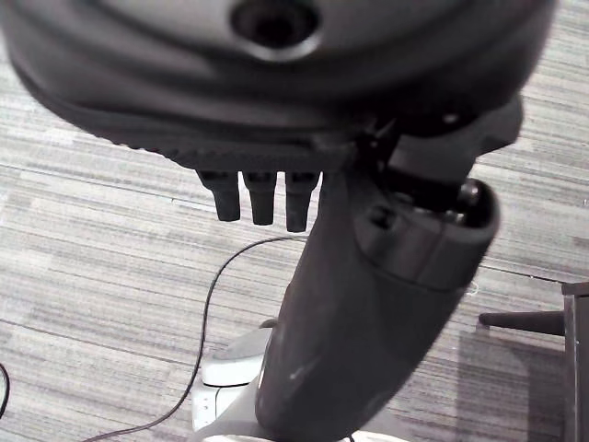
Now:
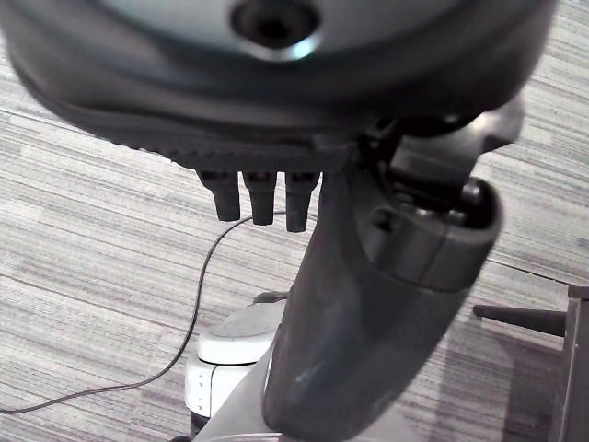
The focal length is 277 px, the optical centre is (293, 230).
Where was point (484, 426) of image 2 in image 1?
out of view
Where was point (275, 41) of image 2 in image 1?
on the gripper
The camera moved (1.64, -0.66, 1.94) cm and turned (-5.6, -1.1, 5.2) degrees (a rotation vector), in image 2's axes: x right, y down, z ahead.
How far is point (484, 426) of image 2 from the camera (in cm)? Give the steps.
Match in image 1: out of view, so can't triangulate
Depth ≈ 49.9 cm
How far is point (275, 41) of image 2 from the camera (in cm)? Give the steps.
Match in image 1: it moves with the camera, so can't triangulate
Depth ≈ 4.2 cm
